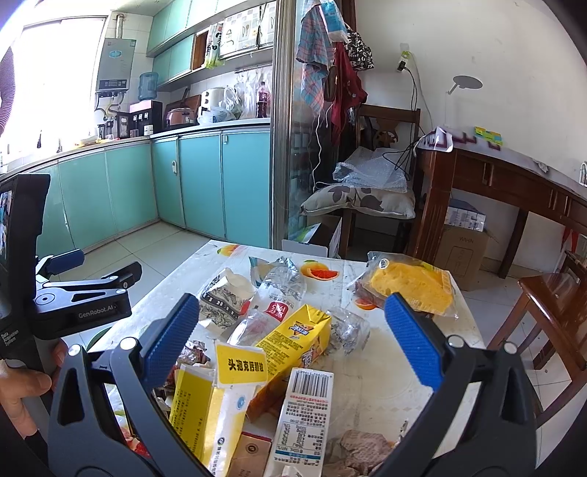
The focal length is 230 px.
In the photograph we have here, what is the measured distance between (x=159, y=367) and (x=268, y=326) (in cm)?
17.4

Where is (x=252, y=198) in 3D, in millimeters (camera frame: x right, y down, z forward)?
(-213, -170, 1187)

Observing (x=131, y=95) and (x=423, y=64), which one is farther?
(x=131, y=95)

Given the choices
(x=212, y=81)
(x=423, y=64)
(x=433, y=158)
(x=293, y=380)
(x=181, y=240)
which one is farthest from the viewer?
(x=212, y=81)

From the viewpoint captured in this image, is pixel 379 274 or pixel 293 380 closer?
pixel 293 380

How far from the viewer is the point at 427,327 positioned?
73 mm

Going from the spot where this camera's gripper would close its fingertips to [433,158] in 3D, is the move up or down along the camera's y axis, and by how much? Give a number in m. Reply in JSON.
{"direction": "up", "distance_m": 0.223}

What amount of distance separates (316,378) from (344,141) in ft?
4.216

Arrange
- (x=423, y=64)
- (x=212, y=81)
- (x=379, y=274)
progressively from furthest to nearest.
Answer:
(x=212, y=81), (x=423, y=64), (x=379, y=274)

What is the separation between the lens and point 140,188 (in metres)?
1.513

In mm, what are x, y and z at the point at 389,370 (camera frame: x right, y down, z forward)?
(113, 163, 208)

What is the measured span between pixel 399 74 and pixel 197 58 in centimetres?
155.0

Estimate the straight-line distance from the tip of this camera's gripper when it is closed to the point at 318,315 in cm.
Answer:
11.5

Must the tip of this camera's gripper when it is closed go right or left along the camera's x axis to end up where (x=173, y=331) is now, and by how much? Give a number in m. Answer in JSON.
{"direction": "left", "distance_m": 0.050}

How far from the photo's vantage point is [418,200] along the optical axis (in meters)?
1.084

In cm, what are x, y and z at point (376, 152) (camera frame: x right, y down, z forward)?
(43.5, -39.9, 106.2)

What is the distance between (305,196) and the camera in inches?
40.82

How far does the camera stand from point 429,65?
90.3 cm

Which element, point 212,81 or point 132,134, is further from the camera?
point 212,81

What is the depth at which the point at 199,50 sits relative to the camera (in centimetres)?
131.8

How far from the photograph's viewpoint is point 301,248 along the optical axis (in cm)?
77.8

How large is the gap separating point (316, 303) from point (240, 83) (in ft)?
5.695

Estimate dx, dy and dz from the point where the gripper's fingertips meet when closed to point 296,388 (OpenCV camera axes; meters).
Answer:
(0.003, 0.091, 0.021)

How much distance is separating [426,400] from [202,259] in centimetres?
43.6

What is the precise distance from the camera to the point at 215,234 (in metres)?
1.431

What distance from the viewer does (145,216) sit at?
1.617 meters

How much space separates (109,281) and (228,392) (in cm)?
11.5
